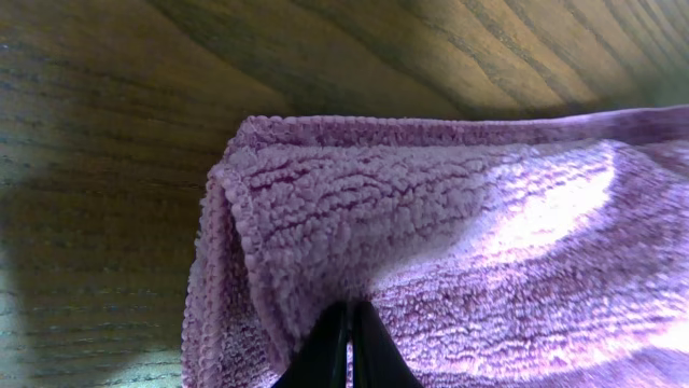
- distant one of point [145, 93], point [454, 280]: point [454, 280]
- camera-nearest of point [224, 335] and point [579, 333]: point [224, 335]
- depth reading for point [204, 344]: 7.9 cm
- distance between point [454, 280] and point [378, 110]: 5.6 cm
